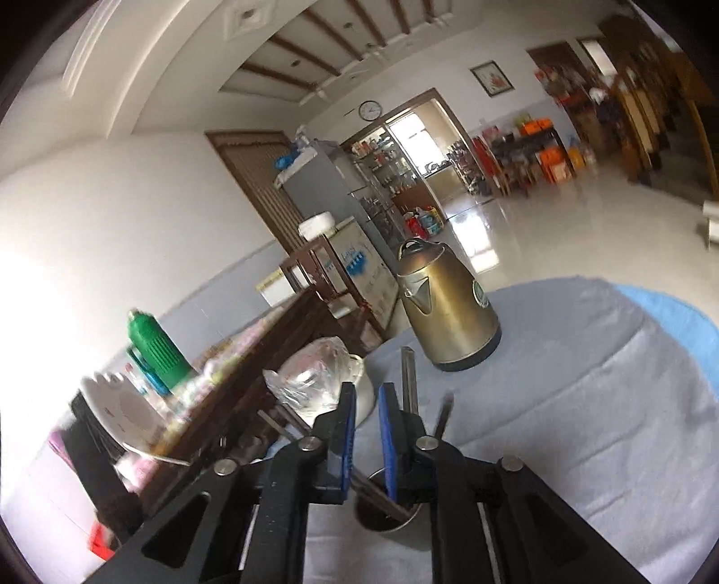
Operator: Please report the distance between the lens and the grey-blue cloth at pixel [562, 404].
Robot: 282 mm
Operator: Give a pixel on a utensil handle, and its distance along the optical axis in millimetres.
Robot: [410, 382], 224 mm
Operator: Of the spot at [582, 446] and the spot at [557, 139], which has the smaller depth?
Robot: The spot at [582, 446]
